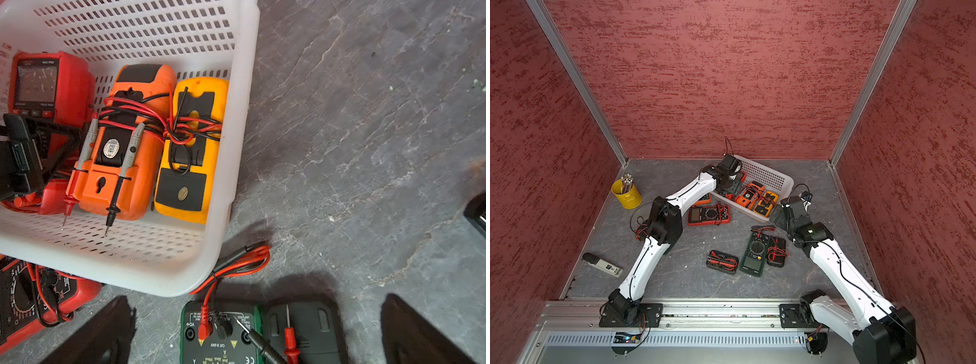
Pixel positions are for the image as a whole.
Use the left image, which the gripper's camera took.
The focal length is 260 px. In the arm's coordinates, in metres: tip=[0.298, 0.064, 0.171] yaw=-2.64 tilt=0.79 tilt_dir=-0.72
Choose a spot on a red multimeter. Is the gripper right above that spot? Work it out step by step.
Red multimeter: at (49, 79)
Where the gripper would land: (309, 270)
Error right in the image: about -0.265 m
Error up in the image: about 0.185 m
Image right, in the arm's axes = (cos(yaw), sin(yaw)) = (cos(-2.64), sin(-2.64)) = (-0.877, -0.481)
Image up, in the arm's axes = (-sin(yaw), cos(yaw)) = (0.481, -0.877)
Move = error right * image right + error up * image up = -0.265 * (-0.877, -0.481) + 0.185 * (0.481, -0.877) = (0.321, -0.035) m
Goal = tip + move = (0.298, 0.064) + (0.321, -0.035) = (0.619, 0.029) m
Distance to move = sqrt(0.321^2 + (-0.035)^2) = 0.323 m
Lined up (within 0.02 m)? 0.323 >= 0.02, so no
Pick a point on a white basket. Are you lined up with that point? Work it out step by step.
White basket: at (247, 60)
Where the gripper would land: (309, 270)
Error right in the image: about -0.023 m
Error up in the image: about 0.141 m
Image right, in the arm's axes = (cos(yaw), sin(yaw)) = (cos(-2.64), sin(-2.64)) = (-0.877, -0.481)
Image up, in the arm's axes = (-sin(yaw), cos(yaw)) = (0.481, -0.877)
Move = error right * image right + error up * image up = -0.023 * (-0.877, -0.481) + 0.141 * (0.481, -0.877) = (0.088, -0.113) m
Goal = tip + move = (0.298, 0.064) + (0.088, -0.113) = (0.386, -0.049) m
Distance to move = sqrt(0.088^2 + (-0.113)^2) = 0.143 m
Lined up (within 0.02 m)? 0.143 >= 0.02, so no
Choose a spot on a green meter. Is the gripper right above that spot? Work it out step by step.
Green meter: at (218, 340)
Where the gripper would land: (309, 270)
Error right in the image: about -0.081 m
Error up in the image: about -0.057 m
Image right, in the arm's axes = (cos(yaw), sin(yaw)) = (cos(-2.64), sin(-2.64)) = (-0.877, -0.481)
Image up, in the arm's axes = (-sin(yaw), cos(yaw)) = (0.481, -0.877)
Move = error right * image right + error up * image up = -0.081 * (-0.877, -0.481) + (-0.057) * (0.481, -0.877) = (0.044, 0.089) m
Goal = tip + move = (0.298, 0.064) + (0.044, 0.089) = (0.342, 0.153) m
Distance to move = sqrt(0.044^2 + 0.089^2) = 0.099 m
Lined up (within 0.02 m)? 0.099 >= 0.02, so no
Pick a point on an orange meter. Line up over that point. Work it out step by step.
Orange meter: at (132, 179)
Where the gripper would land: (309, 270)
Error right in the image: about -0.161 m
Error up in the image: about 0.079 m
Image right, in the arm's axes = (cos(yaw), sin(yaw)) = (cos(-2.64), sin(-2.64)) = (-0.877, -0.481)
Image up, in the arm's axes = (-sin(yaw), cos(yaw)) = (0.481, -0.877)
Move = error right * image right + error up * image up = -0.161 * (-0.877, -0.481) + 0.079 * (0.481, -0.877) = (0.179, 0.008) m
Goal = tip + move = (0.298, 0.064) + (0.179, 0.008) = (0.477, 0.072) m
Distance to move = sqrt(0.179^2 + 0.008^2) = 0.179 m
Lined up already (within 0.02 m)? 0.179 >= 0.02, so no
